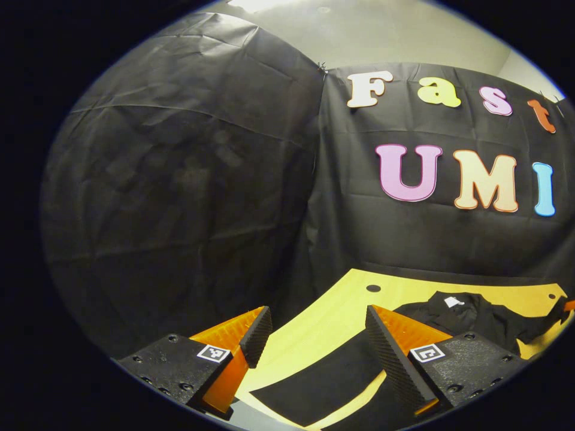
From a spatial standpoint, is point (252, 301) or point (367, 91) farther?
point (367, 91)

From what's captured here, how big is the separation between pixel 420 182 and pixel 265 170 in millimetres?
644

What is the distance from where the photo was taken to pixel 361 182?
0.840 m

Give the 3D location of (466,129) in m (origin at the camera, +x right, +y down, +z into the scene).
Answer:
(0.759, -0.455, 0.461)

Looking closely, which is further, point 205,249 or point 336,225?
point 336,225

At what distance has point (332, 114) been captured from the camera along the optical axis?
0.908 metres

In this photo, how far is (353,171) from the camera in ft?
2.833

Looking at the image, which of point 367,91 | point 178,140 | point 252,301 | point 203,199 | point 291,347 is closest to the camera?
point 291,347

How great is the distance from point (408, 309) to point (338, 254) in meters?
0.577

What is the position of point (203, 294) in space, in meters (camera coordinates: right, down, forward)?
(-0.252, 0.252, 0.470)

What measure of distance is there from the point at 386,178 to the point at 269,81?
70.1cm

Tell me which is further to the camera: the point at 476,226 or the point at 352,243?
the point at 352,243

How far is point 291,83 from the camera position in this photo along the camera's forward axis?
0.682 meters

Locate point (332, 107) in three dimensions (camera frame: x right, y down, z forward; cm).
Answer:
(22.4, -70.7, 90.3)

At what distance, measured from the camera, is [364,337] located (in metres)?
0.297

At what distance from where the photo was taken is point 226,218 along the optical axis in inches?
21.09

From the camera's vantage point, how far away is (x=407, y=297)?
16.54 inches

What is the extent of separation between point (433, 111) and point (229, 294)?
1.197 meters

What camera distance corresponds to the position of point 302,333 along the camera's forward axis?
33.9 centimetres

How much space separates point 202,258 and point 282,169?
1.556 ft

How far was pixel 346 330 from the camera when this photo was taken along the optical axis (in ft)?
1.100

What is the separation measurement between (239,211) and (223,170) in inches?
6.00

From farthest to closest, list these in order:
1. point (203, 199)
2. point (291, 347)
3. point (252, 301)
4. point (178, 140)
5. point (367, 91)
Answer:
point (367, 91) > point (252, 301) > point (203, 199) > point (178, 140) > point (291, 347)
